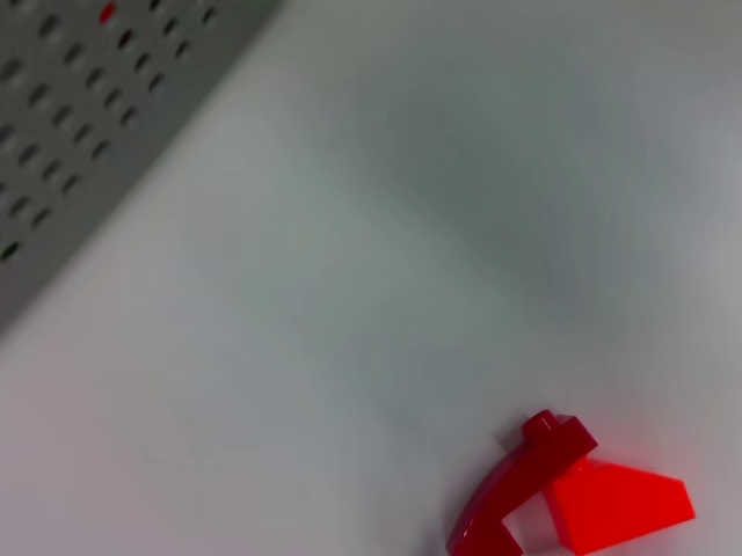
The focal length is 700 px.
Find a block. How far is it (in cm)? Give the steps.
Position in the image: (579, 499)
Edge pixels: (551, 517), (670, 478)
Size in pixels = sqrt((670 - 551)^2 + (517 - 478)^2) = 125 px
Actual size: about 3.3 cm
Distance from the camera = focal length * actual size / size in pixels = 700 * 3.3 / 125 = 18.5 cm
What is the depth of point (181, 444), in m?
0.189
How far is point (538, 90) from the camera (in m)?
0.204
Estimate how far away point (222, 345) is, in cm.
19.3
